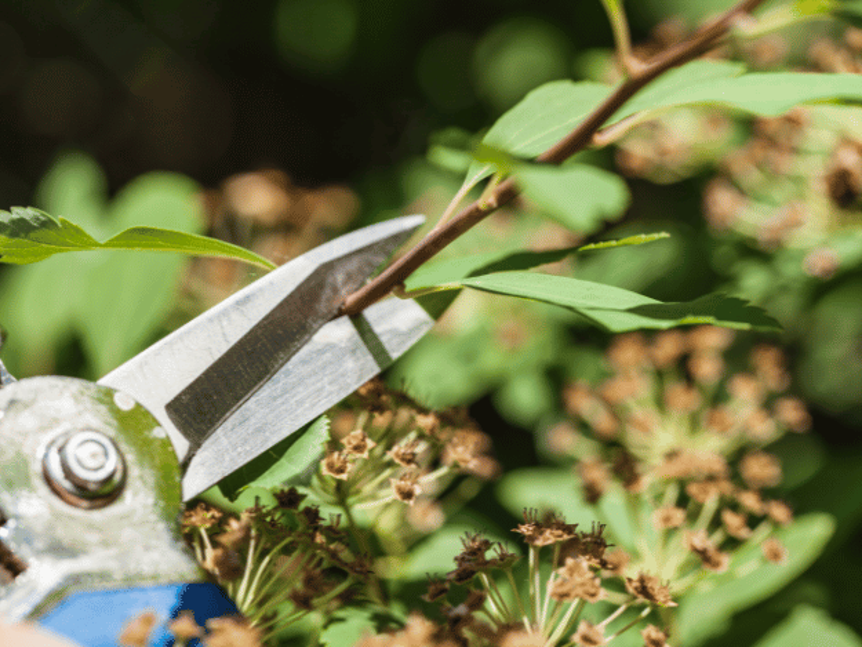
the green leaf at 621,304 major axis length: 5 cm
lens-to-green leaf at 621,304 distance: 15 cm
